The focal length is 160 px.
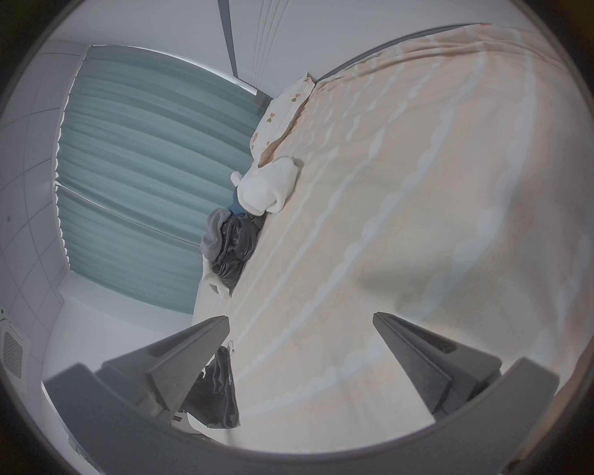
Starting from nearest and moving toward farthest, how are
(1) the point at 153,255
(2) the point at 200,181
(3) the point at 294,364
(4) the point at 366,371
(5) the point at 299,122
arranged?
1. (4) the point at 366,371
2. (3) the point at 294,364
3. (5) the point at 299,122
4. (2) the point at 200,181
5. (1) the point at 153,255

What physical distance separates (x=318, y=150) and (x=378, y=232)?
23.8cm

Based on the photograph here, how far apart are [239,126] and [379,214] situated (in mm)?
1606

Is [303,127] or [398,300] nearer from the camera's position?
[398,300]

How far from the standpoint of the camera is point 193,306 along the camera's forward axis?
232.9 centimetres

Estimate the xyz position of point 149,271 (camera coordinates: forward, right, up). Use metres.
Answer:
(1.739, -2.065, -0.479)

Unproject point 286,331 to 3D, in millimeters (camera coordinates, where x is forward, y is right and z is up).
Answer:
(197, -13, -125)

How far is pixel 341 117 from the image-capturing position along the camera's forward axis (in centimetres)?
26.8

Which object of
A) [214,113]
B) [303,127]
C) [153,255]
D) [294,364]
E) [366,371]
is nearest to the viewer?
[366,371]

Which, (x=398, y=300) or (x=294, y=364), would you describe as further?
(x=294, y=364)

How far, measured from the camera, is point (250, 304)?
31.9cm

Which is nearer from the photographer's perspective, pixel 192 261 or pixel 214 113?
pixel 214 113

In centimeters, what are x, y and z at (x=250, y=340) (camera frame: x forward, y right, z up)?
(27.0, -8.8, -19.7)

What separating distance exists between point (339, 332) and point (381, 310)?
47 mm

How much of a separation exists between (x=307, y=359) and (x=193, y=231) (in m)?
1.948

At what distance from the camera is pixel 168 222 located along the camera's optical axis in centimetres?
150.6

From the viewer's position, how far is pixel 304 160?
337mm

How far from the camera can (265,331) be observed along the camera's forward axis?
0.239 m

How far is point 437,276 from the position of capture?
8.4 centimetres

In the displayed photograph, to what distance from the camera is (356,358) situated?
0.360 feet

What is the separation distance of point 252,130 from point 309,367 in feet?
5.491

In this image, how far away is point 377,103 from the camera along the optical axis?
0.621 feet

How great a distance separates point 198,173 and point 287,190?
149.5 cm
